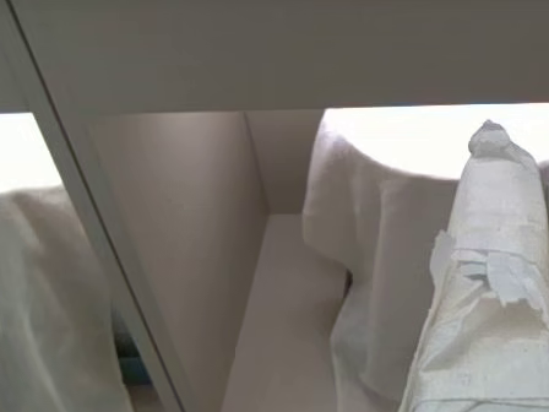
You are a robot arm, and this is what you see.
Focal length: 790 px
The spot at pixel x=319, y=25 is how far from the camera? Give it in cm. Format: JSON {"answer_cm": 50.7}
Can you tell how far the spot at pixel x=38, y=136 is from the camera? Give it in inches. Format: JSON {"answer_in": 34.9}
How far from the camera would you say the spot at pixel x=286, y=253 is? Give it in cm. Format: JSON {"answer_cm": 102.7}
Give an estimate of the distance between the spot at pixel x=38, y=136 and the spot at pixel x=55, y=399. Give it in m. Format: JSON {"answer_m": 0.263}
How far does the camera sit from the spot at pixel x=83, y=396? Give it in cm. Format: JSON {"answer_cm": 85.8}
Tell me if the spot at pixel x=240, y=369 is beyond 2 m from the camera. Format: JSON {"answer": false}
